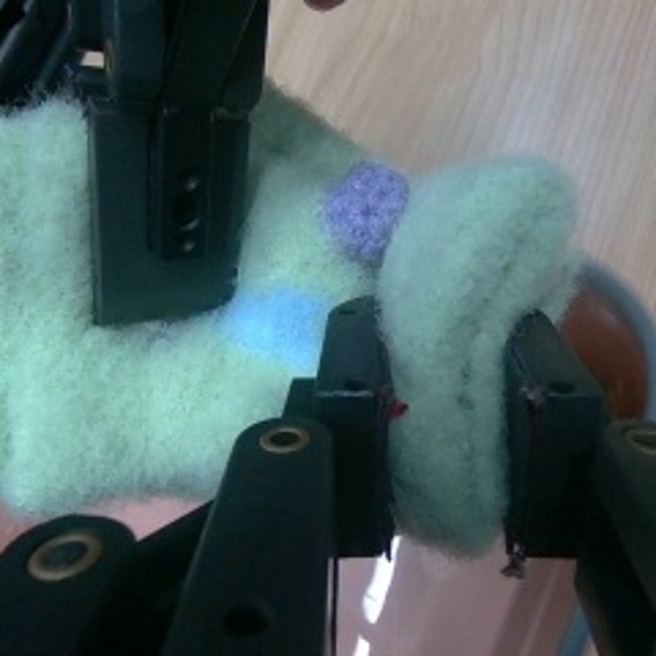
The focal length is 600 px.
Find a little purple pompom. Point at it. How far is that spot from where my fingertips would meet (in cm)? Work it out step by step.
Where the fingertips would meet: pixel (427, 367), depth ≈ 11.4 cm
Little purple pompom: pixel (367, 198), depth ≈ 9.2 cm
Forward = object depth - fingertip depth = 9.2 - 11.4 = -2.2 cm
Right of the fingertips ≈ -1.1 cm
Down from the fingertips ≈ -2.8 cm
Straight-line distance = √(forward² + right² + down²) = √((-2.2)² + (-1.1)² + (-2.8)²) = 3.7 cm
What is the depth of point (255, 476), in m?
0.062
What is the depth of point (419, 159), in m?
0.294
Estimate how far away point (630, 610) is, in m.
0.062
